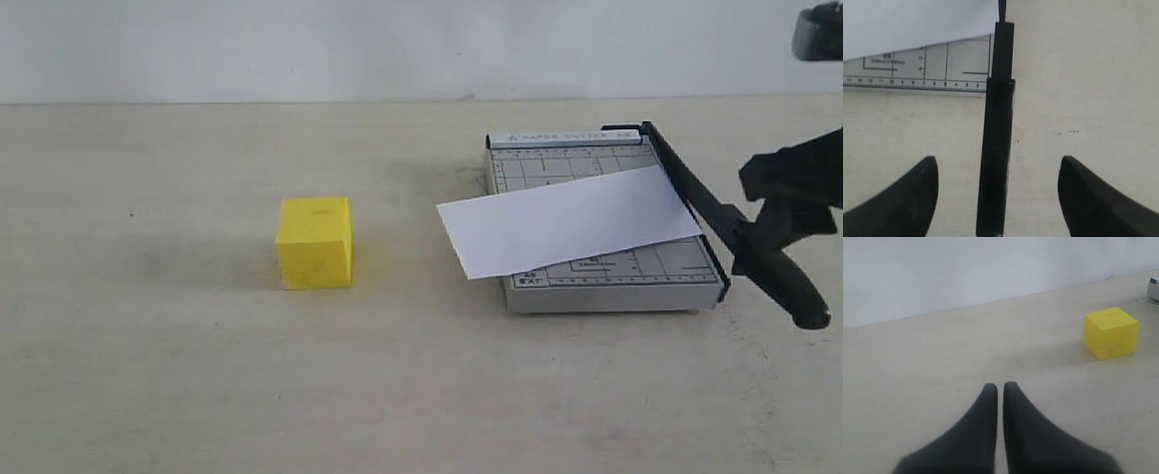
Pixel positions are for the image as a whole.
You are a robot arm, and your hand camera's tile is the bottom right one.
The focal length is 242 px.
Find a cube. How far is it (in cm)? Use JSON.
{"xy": [1110, 332], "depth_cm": 36.6}
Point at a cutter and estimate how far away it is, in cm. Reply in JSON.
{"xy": [1154, 287], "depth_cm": 52.9}
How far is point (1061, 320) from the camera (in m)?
0.52
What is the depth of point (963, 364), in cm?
43.6
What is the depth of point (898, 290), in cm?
63.0
